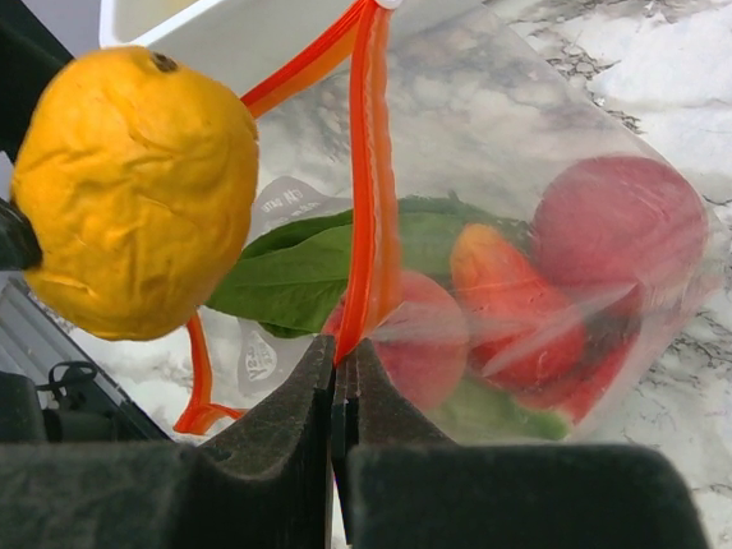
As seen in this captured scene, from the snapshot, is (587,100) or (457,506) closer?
(457,506)

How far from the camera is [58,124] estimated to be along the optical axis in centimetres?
12.3

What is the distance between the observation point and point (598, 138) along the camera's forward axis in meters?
0.370

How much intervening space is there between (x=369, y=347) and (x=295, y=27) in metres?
0.360

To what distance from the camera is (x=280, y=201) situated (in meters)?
0.498

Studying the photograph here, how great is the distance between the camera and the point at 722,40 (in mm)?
351

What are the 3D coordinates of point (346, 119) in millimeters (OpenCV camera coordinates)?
(-17, -135, 482)

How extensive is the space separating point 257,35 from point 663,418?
381 mm

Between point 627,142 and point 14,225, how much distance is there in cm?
34.7

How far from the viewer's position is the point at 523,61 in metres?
0.415

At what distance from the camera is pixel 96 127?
4.75 inches

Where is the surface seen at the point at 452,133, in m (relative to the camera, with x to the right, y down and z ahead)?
(0.067, -0.108, 0.426)

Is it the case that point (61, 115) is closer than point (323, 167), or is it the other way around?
point (61, 115)

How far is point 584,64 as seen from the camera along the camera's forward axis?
0.392m

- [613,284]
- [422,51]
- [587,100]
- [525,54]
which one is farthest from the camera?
[422,51]

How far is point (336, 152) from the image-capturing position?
1.577ft

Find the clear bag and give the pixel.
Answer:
[538,262]
